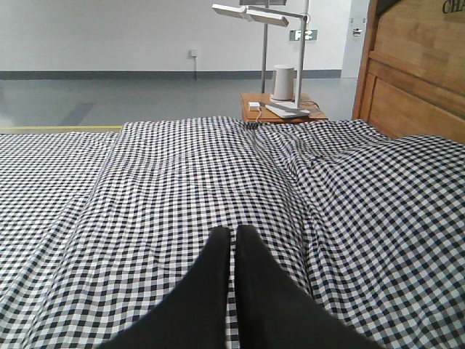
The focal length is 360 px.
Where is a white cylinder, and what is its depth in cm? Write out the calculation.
Position in the image: (285, 73)
Edges: (281, 99), (285, 65)
Size in pixels = sqrt((285 - 281)**2 + (99 - 65)**2) = 34 px
Real size ~ 17.6 cm
Depth = focal length * real size / size in pixels = 360 * 17.6 / 34 = 186.4 cm
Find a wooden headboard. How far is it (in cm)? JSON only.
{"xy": [410, 87], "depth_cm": 120.3}
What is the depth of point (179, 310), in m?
0.07
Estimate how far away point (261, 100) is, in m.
1.96
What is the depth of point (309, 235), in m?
0.82
